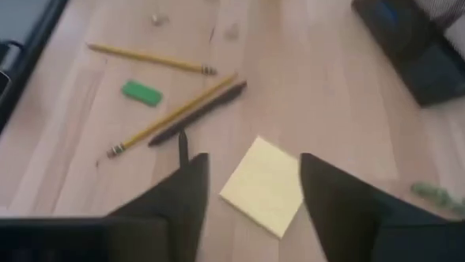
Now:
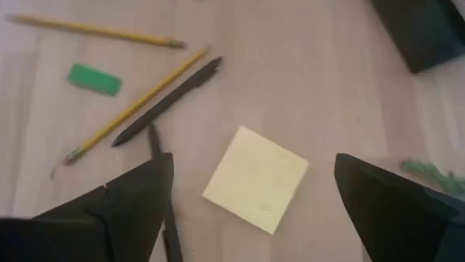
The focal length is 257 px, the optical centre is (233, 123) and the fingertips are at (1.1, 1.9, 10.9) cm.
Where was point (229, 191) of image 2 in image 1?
[243, 192]
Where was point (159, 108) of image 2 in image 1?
[190, 118]
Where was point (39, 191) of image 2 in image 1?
[85, 176]
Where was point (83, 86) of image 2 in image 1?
[131, 97]
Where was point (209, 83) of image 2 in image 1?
[233, 102]
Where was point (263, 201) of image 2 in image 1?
[272, 204]
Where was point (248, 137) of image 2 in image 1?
[263, 145]
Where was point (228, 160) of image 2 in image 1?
[244, 164]
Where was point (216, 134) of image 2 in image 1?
[236, 143]
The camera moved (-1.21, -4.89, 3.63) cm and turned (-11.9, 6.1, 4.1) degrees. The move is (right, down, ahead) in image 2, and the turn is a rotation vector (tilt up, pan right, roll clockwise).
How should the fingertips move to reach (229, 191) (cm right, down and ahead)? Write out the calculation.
Match in image 1: (243, 192)
Lens distortion: small
Corrected for the turn = (243, 192) rotated by (11.9, -6.1, -4.1) degrees = (219, 137)
Shift in y = 137 - 191 = -54 px
Pixels from centre = 137 - 123 = 14 px
Depth = (focal length * move down - pixels from centre * move ahead) / shift = (257 * (-4.89) - 14 * 3.63) / (-54) = (-1256.73 - 50.82) / (-54) = -1307.55 / (-54) = 24.2 cm
Right of the camera = (x - centre x) * depth / focal length = (229 - 233) * 24.2 / 257 = -0.4 cm
Down from the camera = (y - centre y) * depth / focal length = (191 - 123) * 24.2 / 257 = 6.4 cm
From the fingertips = (right, down, depth) - fingertips = (-0.4, 6.4, 24.2) - (1.1, 1.9, 10.9) = (-1.5, 4.5, 13.3) cm
Between the fingers? no
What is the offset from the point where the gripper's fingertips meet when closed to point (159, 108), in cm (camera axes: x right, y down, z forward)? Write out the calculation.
Match in image 1: (190, 118)
Lens distortion: small
Corrected for the turn = (190, 118) rotated by (11.9, -6.1, -4.1) degrees = (157, 67)
Shift in y = 67 - 108 = -41 px
Pixels from centre = 67 - 123 = -56 px
Depth = (focal length * move down - pixels from centre * move ahead) / shift = (257 * (-4.89) - (-56) * 3.63) / (-41) = (-1256.73 - (-203.28)) / (-41) = -1053.45 / (-41) = 25.7 cm
Right of the camera = (x - centre x) * depth / focal length = (159 - 233) * 25.7 / 257 = -7.4 cm
Down from the camera = (y - centre y) * depth / focal length = (108 - 123) * 25.7 / 257 = -1.5 cm
From the fingertips = (right, down, depth) - fingertips = (-7.4, -1.5, 25.7) - (1.1, 1.9, 10.9) = (-8.5, -3.4, 14.8) cm
Between the fingers? no
